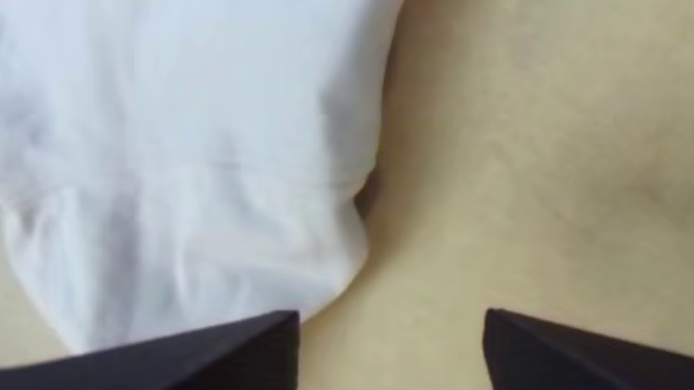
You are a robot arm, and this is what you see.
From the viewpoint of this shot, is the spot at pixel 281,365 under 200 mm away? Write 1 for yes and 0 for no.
1
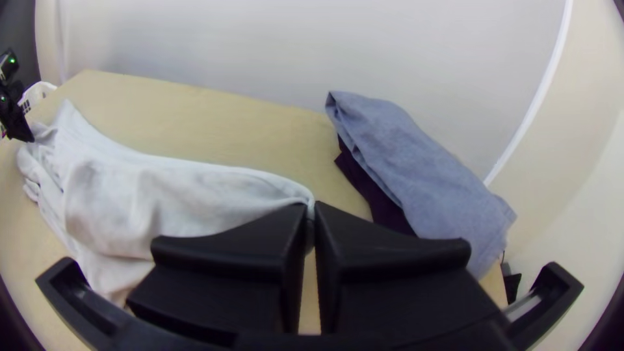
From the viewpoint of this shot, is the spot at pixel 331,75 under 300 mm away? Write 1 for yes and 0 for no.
0
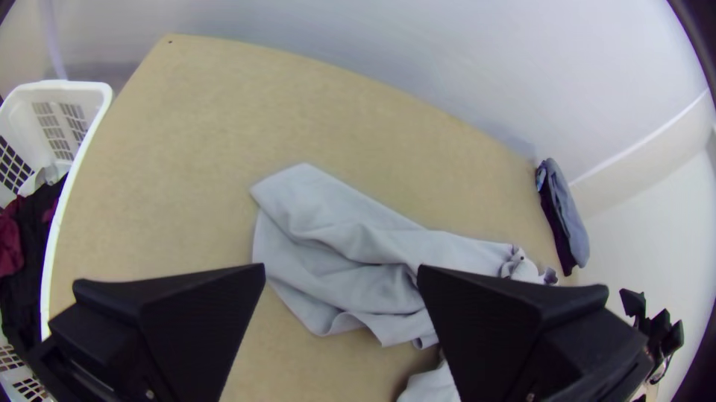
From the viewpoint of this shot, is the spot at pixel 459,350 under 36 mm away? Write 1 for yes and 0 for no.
0
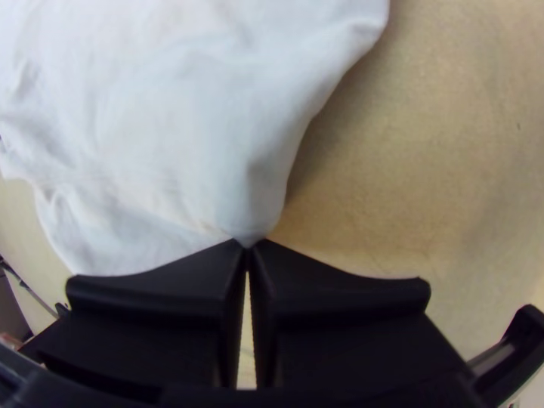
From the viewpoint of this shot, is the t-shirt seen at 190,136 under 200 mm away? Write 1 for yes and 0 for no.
1
